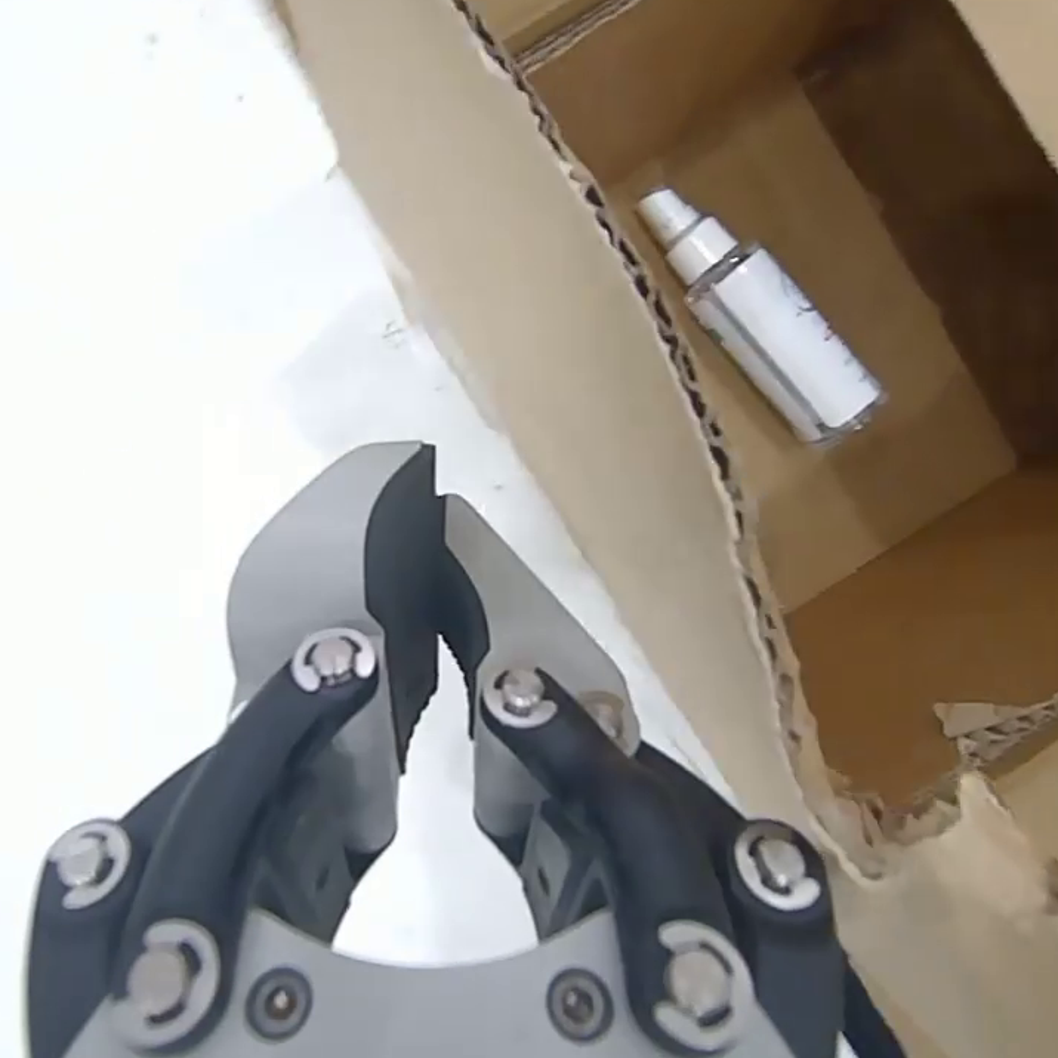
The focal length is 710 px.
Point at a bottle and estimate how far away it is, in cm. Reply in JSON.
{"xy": [742, 301], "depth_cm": 30.3}
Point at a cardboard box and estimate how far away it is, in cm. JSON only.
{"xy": [992, 18], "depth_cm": 20.5}
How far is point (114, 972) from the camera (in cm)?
6.2
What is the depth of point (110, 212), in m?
0.355
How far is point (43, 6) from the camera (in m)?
0.352
